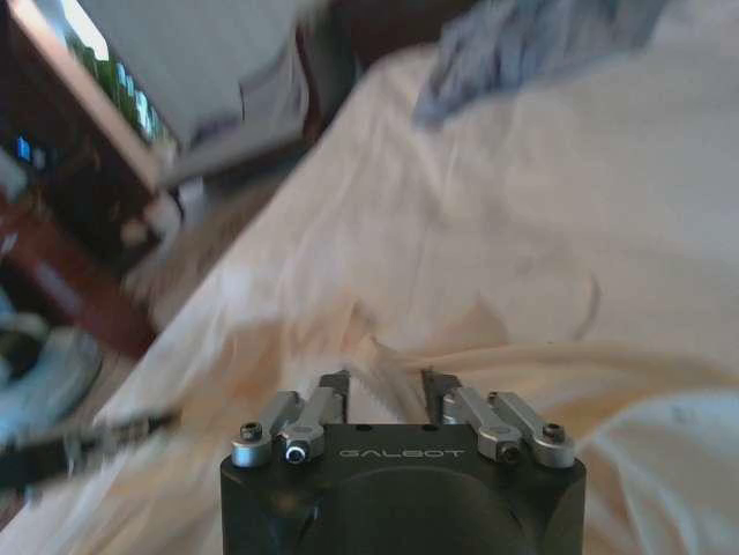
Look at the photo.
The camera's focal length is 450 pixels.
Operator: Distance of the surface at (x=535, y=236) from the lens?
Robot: Around 456 millimeters.
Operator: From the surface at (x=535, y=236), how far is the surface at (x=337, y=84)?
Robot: ~2860 millimeters
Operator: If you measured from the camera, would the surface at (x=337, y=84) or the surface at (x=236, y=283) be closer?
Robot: Pretty sure it's the surface at (x=236, y=283).
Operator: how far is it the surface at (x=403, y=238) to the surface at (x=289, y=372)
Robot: 206 millimeters
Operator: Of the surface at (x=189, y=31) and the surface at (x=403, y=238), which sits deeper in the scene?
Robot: The more distant is the surface at (x=189, y=31).
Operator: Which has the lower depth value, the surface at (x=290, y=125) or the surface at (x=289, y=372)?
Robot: the surface at (x=289, y=372)
